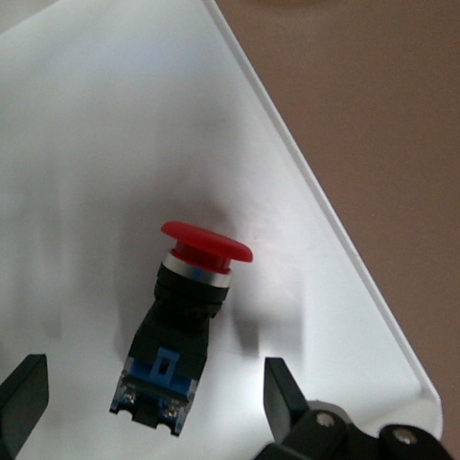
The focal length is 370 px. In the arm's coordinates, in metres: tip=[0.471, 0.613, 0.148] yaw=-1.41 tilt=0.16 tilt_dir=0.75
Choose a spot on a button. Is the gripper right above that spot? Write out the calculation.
Button: pixel (187, 320)
Where the gripper would land: (159, 366)
Gap right in the image: about 0.015 m
Gap up in the image: about 0.025 m
Image right, in the arm's axes = (cos(yaw), sin(yaw)) = (cos(-1.41), sin(-1.41)) = (0.160, -0.987)
Image up, in the arm's axes = (-sin(yaw), cos(yaw)) = (0.987, 0.160)
Move = gap right * image right + gap up * image up = 0.015 * (0.160, -0.987) + 0.025 * (0.987, 0.160) = (0.027, -0.011) m
Target = tip + move = (0.471, 0.613) + (0.027, -0.011) = (0.498, 0.602) m
Distance to move = sqrt(0.027^2 + (-0.011)^2) = 0.029 m
Lined up (within 0.02 m)? 0.029 >= 0.02, so no
